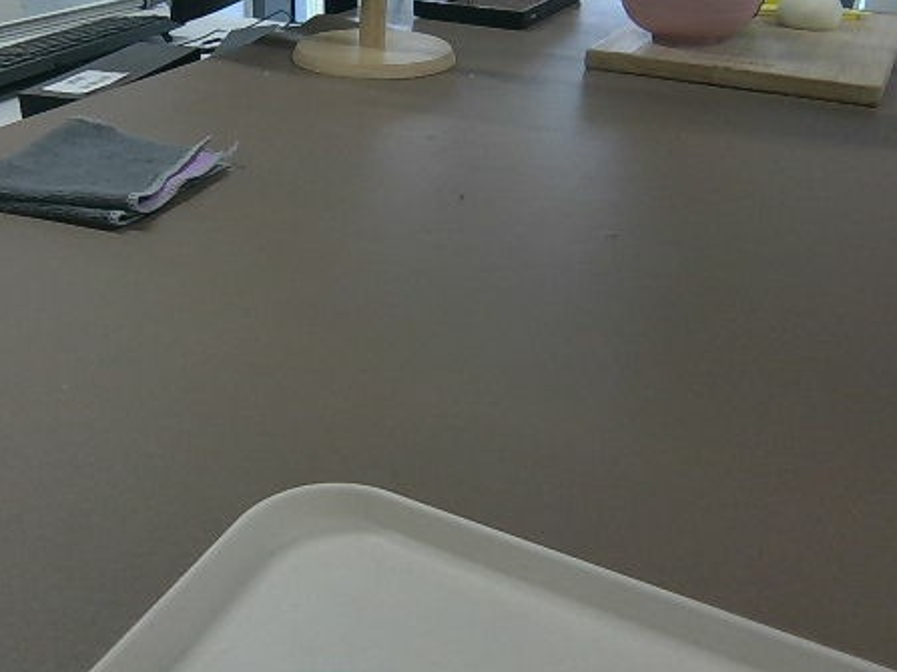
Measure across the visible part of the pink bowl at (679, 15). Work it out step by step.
Real size ≈ 11.1 cm
Edge pixels: (624, 6), (752, 15)
Size in the image = √((752 − 624)² + (15 − 6)²) = 128 px
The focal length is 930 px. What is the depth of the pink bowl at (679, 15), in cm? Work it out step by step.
Distance from the camera = focal length × real size / size in the image = 930 × 11.1 / 128 = 80.6 cm
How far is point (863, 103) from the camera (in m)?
0.729
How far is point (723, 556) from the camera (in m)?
0.287
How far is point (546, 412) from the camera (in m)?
0.357
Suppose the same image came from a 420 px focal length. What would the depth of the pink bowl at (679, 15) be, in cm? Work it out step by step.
Distance from the camera = focal length × real size / size in the image = 420 × 11.1 / 128 = 36.4 cm
